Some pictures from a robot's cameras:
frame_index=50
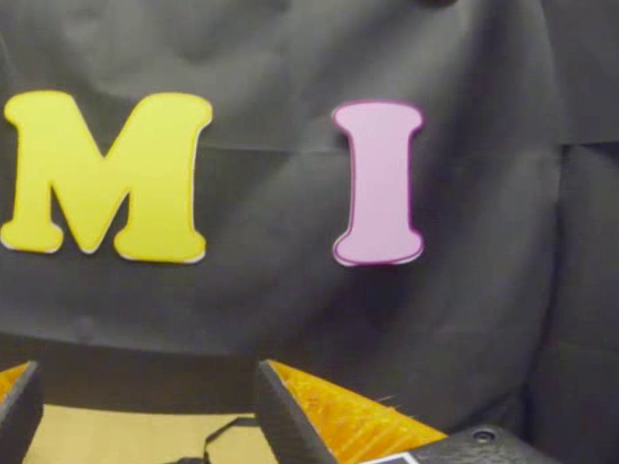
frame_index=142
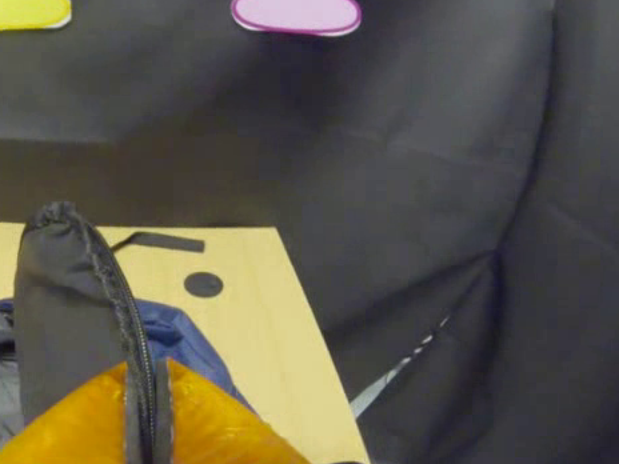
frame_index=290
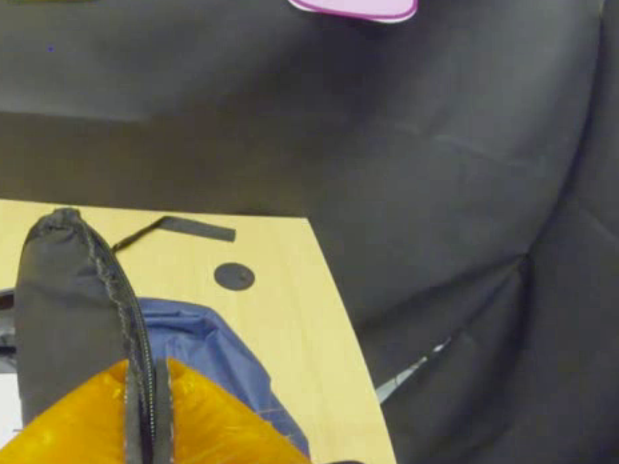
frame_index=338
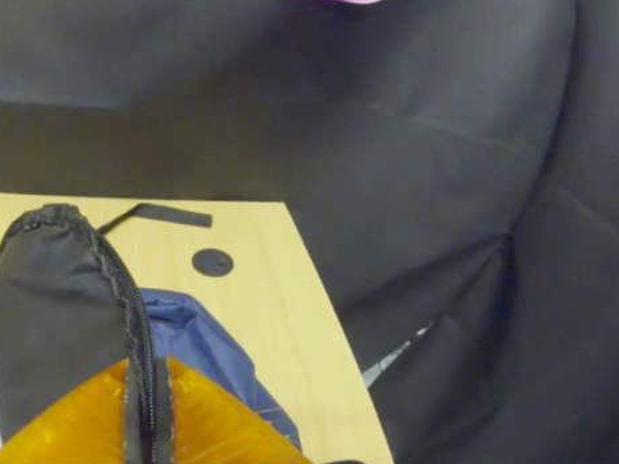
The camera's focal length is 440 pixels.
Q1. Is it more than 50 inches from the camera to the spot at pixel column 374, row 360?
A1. no

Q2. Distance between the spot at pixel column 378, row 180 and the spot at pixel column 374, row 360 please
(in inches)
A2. approximately 19.3 inches

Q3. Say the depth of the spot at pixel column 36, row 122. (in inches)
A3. approximately 19.4 inches

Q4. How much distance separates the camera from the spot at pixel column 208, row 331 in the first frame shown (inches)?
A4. approximately 27.6 inches

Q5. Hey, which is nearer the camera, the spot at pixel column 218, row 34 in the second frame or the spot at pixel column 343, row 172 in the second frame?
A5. the spot at pixel column 218, row 34 in the second frame

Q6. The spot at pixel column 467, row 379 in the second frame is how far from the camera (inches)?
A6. approximately 30.8 inches

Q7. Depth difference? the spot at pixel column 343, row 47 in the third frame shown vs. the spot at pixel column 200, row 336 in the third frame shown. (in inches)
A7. approximately 3.7 inches

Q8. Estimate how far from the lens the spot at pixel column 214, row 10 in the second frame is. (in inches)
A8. approximately 19.1 inches

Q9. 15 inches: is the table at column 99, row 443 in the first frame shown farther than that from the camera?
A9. yes

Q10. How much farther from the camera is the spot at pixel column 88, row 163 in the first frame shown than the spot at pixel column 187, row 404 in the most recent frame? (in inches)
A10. 20.4 inches

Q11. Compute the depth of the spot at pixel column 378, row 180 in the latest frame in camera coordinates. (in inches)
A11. approximately 27.4 inches

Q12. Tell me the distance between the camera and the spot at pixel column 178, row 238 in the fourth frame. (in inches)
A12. approximately 23.5 inches

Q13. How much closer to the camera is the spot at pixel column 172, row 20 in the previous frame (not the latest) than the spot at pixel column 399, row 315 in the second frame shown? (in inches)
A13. 16.7 inches

